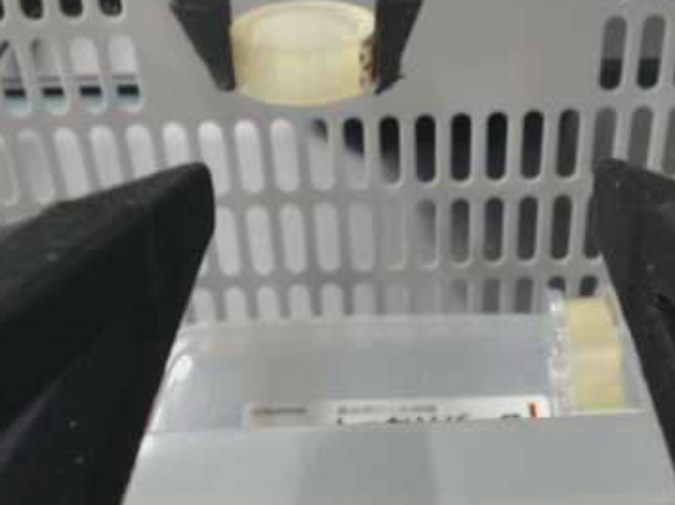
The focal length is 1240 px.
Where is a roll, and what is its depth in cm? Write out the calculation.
Pixel: (309, 48)
Endpoints: (233, 53), (372, 53)
Apparent span = 372 - 233 = 139 px
True span ≈ 3.2 cm
Distance from the camera = focal length · true span / apparent span = 1240 · 3.2 / 139 = 28.5 cm
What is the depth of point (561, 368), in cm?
42.3
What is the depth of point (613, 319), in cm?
42.6
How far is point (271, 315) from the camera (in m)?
0.452
